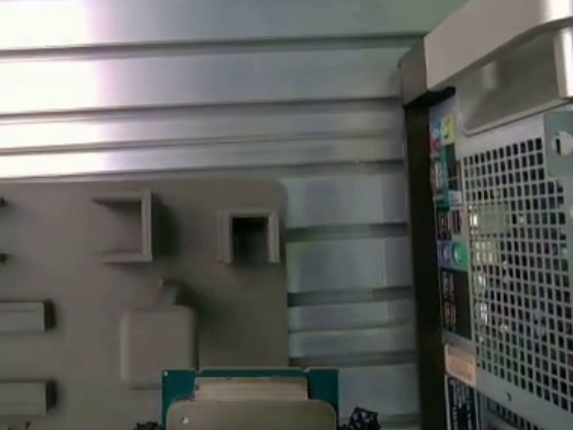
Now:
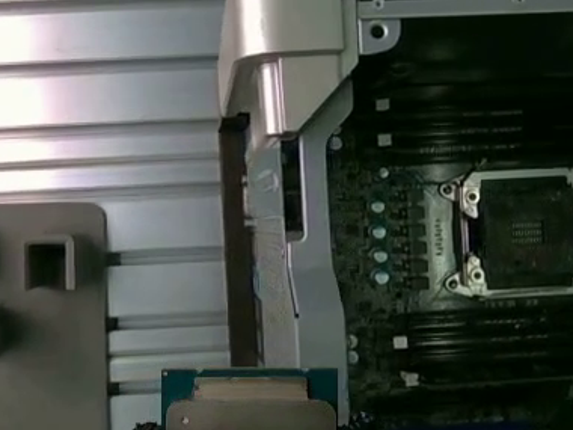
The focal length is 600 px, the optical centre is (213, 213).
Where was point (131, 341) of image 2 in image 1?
[310, 317]
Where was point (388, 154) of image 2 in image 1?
hidden
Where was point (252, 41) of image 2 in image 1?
[559, 5]
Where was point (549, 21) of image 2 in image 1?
out of view
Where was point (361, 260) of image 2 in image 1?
hidden
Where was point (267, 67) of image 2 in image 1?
[569, 30]
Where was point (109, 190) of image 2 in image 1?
[287, 167]
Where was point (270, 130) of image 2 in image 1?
[571, 93]
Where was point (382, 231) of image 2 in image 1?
hidden
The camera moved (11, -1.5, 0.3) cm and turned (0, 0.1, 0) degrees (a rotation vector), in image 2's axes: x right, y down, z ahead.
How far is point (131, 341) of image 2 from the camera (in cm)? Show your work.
Match in image 1: (310, 317)
Lens distortion: small
Corrected for the turn = (310, 317) rotated by (0, -0.1, 0) degrees = (309, 317)
Parallax in x = 309 - 131 = 178 px
Pixels from centre = 309 - 213 = 96 px
Depth = (focal length * move right - pixels from centre * move ahead) / parallax = (600 * 11 - 96 * 0.3) / 178 = (6600 - 28.8) / 178 = 6571.2 / 178 = 36.9 cm
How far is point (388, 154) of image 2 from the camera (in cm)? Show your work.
Match in image 1: hidden, so can't triangulate
Depth: about 35.1 cm
